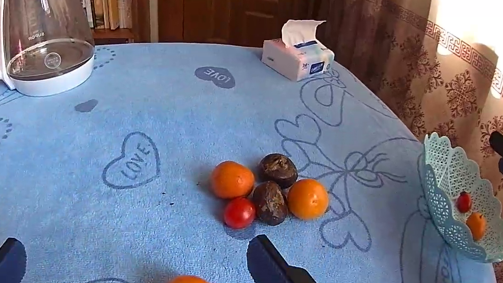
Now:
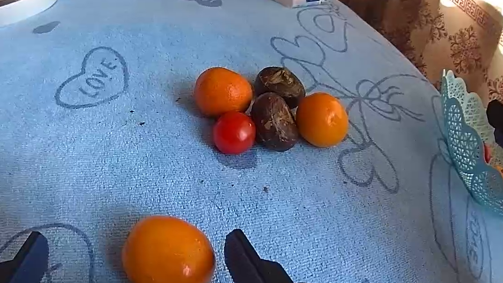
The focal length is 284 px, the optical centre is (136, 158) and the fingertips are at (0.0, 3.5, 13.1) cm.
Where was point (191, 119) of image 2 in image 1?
[208, 200]
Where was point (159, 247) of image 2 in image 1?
out of view
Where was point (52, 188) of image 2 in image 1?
[106, 252]
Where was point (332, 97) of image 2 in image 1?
[318, 180]
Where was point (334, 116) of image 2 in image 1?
[316, 199]
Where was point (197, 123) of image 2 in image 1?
[212, 204]
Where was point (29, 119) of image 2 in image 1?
[83, 195]
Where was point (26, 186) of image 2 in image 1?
[86, 249]
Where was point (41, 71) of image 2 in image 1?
[87, 151]
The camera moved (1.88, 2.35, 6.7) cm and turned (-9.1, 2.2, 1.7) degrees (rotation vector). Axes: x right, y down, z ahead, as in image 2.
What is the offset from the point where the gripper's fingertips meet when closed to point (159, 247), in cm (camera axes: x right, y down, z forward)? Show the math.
In image 1: out of view, so can't triangulate
Depth by eye: about 10.9 cm
Right of the camera = (x - centre x) * depth / focal length = (159 - 136) * 10.9 / 284 = 0.9 cm
Down from the camera = (y - centre y) * depth / focal length = (247 - 158) * 10.9 / 284 = 3.4 cm
From the fingertips = (right, down, depth) - fingertips = (0.9, 3.4, 10.9) - (0.0, 3.5, 13.1) = (0.9, -0.1, -2.2) cm
Between the fingers? yes
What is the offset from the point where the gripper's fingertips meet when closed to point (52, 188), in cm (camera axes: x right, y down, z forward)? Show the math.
In image 1: (106, 252)
Lens distortion: small
Without the rotation = (106, 252) rotated by (9.1, -2.2, -1.7) degrees = (98, 205)
Disparity in x = 98 - 52 = 46 px
Pixels from centre = 98 - 136 = -38 px
Depth = (focal length * move right - pixels from centre * move ahead) / disparity = (284 * 1.88 - (-38) * 6.7) / 46 = (533.92 - (-254.6)) / 46 = 788.52 / 46 = 17.1 cm
Right of the camera: about -5.3 cm
Down from the camera: about 1.9 cm
From the fingertips = (right, down, depth) - fingertips = (-5.3, 1.9, 17.1) - (0.0, 3.5, 13.1) = (-5.3, -1.6, 4.0) cm
Between the fingers? no
